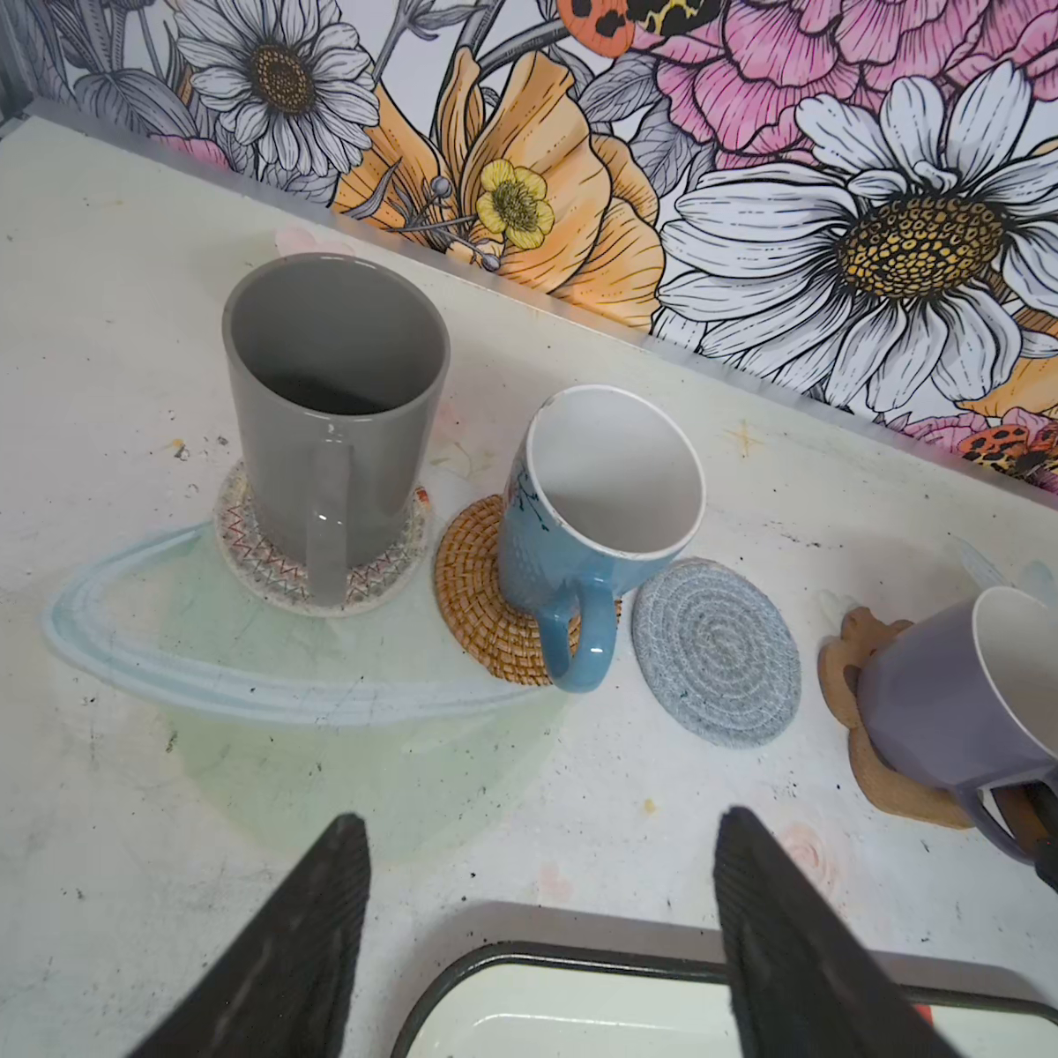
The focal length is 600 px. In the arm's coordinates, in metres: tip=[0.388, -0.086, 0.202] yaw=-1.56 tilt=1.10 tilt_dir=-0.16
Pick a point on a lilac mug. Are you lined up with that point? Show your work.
Lilac mug: at (985, 706)
Going straight down, the gripper lands at: (392, 913)
Offset right in the image ≈ 0.262 m
Offset up in the image ≈ 0.076 m
Image right, in the arm's axes = (cos(yaw), sin(yaw)) = (cos(-1.56), sin(-1.56)) = (0.011, -1.000)
Image up, in the arm's axes = (-sin(yaw), cos(yaw)) = (1.000, 0.011)
Move = offset right · image right + offset up · image up = 0.262 · (0.011, -1.000) + 0.076 · (1.000, 0.011) = (0.079, -0.261) m
Goal = tip + move = (0.388, -0.086) + (0.079, -0.261) = (0.467, -0.347) m
Distance to move = √(0.079² + (-0.261)²) = 0.273 m
Lined up (within 0.02 m)? 0.273 ≥ 0.02, so no
